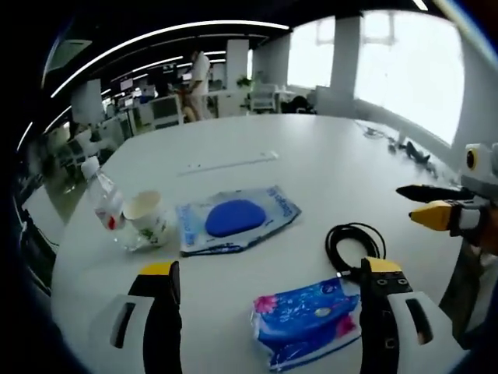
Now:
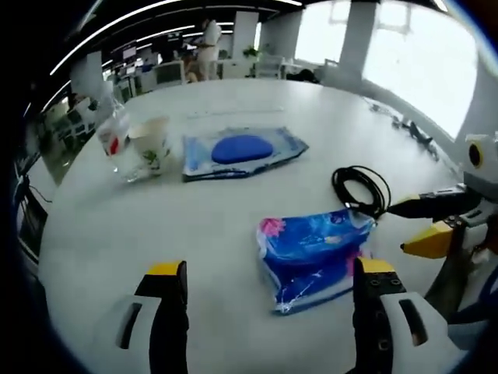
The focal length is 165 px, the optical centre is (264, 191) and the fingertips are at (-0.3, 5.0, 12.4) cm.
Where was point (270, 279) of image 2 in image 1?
[264, 352]
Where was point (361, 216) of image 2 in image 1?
[351, 286]
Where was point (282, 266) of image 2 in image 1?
[275, 341]
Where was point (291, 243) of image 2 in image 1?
[284, 318]
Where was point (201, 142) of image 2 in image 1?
[195, 210]
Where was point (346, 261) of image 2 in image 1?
[336, 326]
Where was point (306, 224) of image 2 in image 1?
[298, 298]
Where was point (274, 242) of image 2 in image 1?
[268, 319]
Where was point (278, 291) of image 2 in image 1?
[271, 357]
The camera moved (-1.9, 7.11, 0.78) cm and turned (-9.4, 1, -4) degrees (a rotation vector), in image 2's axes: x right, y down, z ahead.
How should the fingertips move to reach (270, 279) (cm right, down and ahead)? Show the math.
Match in image 1: (264, 352)
Lens distortion: too large to triangulate
Depth ≈ 15.3 cm
Right of the camera ≈ 0.6 cm
Down from the camera ≈ 9.0 cm
Offset = (right, down, depth) − fingertips = (0.6, 9.0, 15.3) − (-0.3, 5.0, 12.4) = (0.9, 4.0, 2.9) cm
Between the fingers? no
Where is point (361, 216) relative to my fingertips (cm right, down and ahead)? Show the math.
Match in image 1: (351, 286)
Lens distortion: too large to triangulate
Depth ≈ 18.7 cm
Right of the camera ≈ 12.6 cm
Down from the camera ≈ 3.2 cm
Offset = (right, down, depth) − fingertips = (12.6, 3.2, 18.7) − (-0.3, 5.0, 12.4) = (12.9, -1.8, 6.3) cm
Between the fingers? no
